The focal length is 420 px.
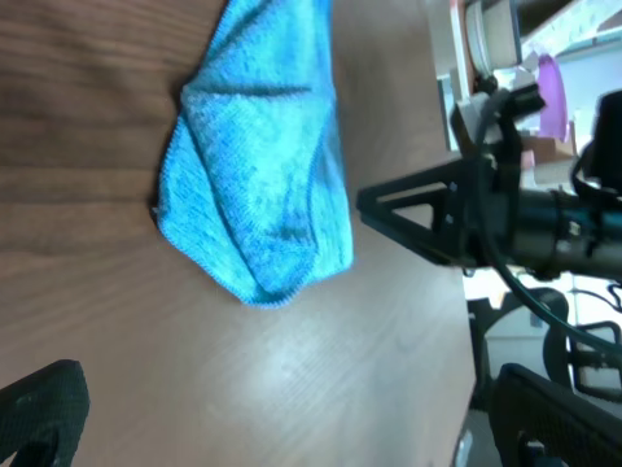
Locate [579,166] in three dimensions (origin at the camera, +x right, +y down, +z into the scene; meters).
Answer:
(0.190, -0.047, 0.308)

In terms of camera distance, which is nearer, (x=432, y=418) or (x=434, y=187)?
(x=434, y=187)

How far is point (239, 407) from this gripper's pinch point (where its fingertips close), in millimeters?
162

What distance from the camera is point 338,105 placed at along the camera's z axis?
1.290ft

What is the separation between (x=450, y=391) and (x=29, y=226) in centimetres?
66.7

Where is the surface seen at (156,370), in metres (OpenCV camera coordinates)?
(-0.072, 0.064, 0.191)

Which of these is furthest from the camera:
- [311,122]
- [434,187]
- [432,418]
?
[432,418]

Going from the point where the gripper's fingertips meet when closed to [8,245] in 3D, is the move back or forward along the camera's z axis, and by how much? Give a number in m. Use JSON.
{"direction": "forward", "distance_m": 0.045}

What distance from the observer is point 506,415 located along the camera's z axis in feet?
0.298

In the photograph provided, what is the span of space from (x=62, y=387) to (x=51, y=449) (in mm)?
12

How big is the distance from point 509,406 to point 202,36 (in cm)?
23.3

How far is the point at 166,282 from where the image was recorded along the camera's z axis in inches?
7.89

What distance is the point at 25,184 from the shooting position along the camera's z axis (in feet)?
0.480

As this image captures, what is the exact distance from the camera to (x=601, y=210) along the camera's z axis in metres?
0.288

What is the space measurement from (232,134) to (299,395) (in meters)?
0.186

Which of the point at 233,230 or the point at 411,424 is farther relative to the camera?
the point at 411,424

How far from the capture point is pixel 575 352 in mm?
1629

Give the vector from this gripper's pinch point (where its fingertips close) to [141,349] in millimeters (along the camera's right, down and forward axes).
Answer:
(-69, 19, 90)

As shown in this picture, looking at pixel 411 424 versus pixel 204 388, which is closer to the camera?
pixel 204 388

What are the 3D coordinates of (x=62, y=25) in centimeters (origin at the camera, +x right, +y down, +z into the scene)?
(-10.1, -8.5, 16.4)

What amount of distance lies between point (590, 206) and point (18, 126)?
32.7 centimetres

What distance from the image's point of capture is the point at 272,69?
0.269 metres

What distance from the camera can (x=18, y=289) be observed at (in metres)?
0.142

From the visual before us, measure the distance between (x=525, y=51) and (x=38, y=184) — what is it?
1383 millimetres

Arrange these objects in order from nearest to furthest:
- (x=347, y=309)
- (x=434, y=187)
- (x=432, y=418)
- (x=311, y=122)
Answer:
(x=311, y=122), (x=434, y=187), (x=347, y=309), (x=432, y=418)

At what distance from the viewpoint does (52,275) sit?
0.500 ft

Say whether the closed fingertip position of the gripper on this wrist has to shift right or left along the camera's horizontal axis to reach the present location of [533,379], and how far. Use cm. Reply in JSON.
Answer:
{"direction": "right", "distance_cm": 5.1}
